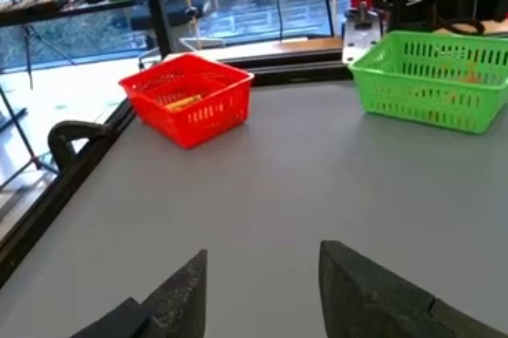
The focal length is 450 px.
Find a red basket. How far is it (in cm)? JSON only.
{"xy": [188, 77], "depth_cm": 62.2}
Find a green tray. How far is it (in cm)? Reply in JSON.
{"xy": [466, 70], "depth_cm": 49.3}
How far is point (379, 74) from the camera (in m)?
0.455
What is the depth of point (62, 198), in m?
0.463
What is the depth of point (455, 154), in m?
0.411
